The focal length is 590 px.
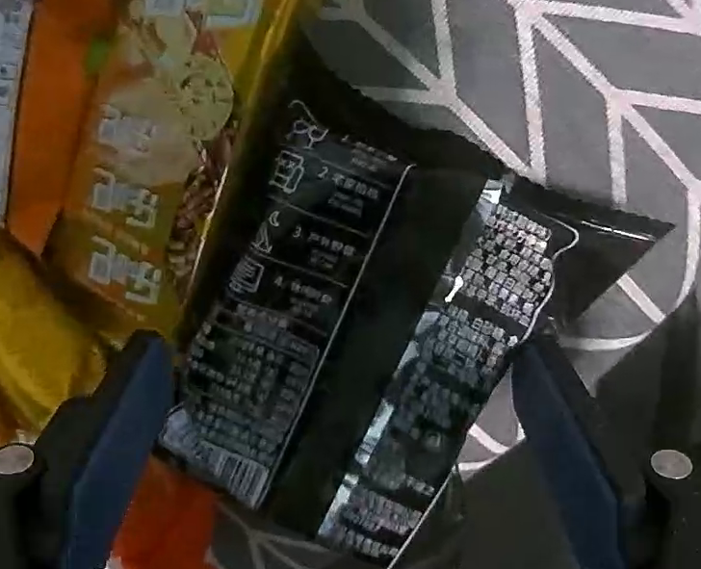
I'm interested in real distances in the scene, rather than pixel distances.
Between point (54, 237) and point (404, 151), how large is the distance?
0.284ft

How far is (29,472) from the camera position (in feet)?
0.246

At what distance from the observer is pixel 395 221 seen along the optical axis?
0.118m

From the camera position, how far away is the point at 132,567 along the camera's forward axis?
15.1 centimetres

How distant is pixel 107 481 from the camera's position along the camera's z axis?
0.085 meters

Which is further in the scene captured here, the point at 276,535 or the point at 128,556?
the point at 276,535

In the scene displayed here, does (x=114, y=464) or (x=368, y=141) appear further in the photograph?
(x=368, y=141)

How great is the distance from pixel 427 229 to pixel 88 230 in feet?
0.251

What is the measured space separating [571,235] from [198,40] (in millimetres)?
87

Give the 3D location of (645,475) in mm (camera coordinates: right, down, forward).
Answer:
(43, 30, 78)

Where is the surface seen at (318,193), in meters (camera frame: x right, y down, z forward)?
(-0.007, -0.019, 0.121)

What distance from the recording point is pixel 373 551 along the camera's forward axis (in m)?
0.131

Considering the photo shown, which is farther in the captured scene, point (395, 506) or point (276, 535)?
point (276, 535)

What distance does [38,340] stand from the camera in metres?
0.130

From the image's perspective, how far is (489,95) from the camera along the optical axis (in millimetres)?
127

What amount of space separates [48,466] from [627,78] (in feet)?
0.448

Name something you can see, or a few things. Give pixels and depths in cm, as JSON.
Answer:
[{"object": "black packet", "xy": [358, 332], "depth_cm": 12.2}]

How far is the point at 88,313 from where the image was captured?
0.140 meters
